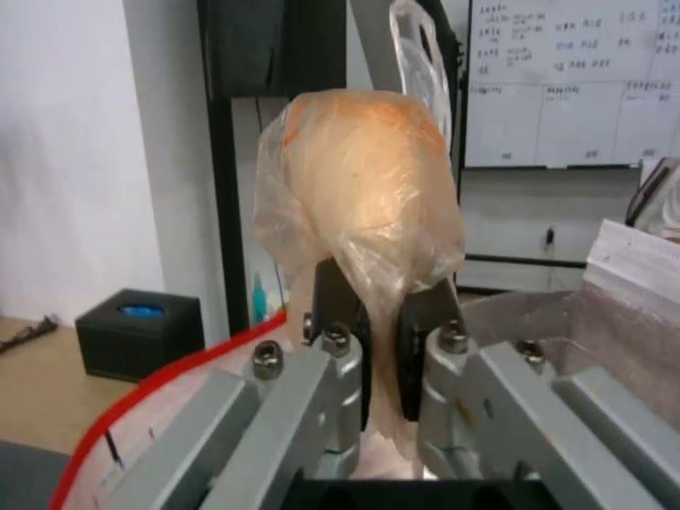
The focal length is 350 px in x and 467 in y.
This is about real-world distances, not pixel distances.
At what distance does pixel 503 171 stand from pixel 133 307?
2331 mm

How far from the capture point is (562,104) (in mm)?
2170

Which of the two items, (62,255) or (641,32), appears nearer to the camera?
(62,255)

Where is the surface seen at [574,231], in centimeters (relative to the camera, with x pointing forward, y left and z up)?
(251.7, -171.5, 12.6)

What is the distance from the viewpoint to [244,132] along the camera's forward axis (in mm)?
972

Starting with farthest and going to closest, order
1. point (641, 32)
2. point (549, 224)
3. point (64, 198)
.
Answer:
point (549, 224)
point (641, 32)
point (64, 198)

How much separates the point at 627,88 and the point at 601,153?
30.5 centimetres

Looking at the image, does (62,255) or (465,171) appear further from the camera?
(465,171)

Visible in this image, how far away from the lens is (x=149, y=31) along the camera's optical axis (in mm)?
694

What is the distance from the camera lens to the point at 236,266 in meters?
0.876

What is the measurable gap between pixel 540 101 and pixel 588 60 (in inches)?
11.72

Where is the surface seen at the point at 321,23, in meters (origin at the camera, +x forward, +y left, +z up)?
(1.143, 0.067, 0.580)

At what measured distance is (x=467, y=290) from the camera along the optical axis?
279.9cm

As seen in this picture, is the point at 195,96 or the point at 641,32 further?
the point at 641,32

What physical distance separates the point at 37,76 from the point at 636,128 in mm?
2861

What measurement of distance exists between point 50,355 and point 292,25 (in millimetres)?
838

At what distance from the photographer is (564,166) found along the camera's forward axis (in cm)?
224.1

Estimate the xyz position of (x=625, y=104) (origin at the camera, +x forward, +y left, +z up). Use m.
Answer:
(2.106, -1.752, 0.696)

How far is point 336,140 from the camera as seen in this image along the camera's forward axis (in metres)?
0.125

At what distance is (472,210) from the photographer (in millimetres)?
2635

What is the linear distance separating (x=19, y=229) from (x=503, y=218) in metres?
2.683

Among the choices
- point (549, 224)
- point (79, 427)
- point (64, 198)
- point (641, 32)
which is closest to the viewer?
point (79, 427)

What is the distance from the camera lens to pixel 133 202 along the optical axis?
2.417 feet
